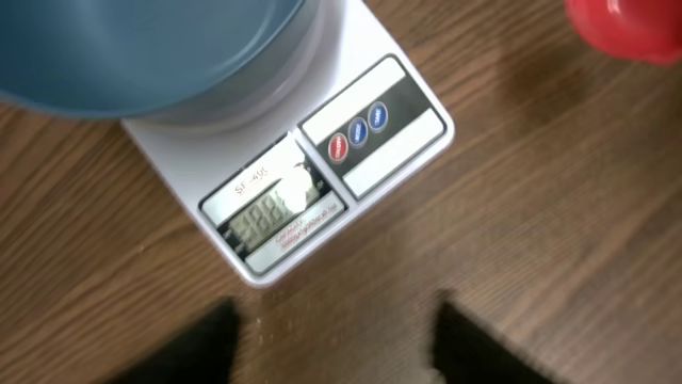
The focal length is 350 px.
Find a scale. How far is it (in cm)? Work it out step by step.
Position in the image: (278, 171)
Edges: (187, 210), (402, 51)
Size in pixels = √((402 - 187)² + (210 - 51)²) = 267 px
Physical size ≈ 15.1 cm
Depth = focal length · physical size / size in pixels = 350 · 15.1 / 267 = 19.8 cm
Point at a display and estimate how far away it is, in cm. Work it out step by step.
Position in the image: (285, 201)
Edges: (239, 236), (312, 178)
Size in pixels = √((312 - 239)² + (236 - 178)²) = 93 px
Physical size ≈ 5.3 cm
Depth = focal length · physical size / size in pixels = 350 · 5.3 / 93 = 19.9 cm
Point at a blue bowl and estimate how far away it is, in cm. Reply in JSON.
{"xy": [104, 59], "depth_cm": 17.7}
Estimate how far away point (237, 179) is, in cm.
19.5
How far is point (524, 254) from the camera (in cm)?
21.0
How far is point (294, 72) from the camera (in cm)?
18.1
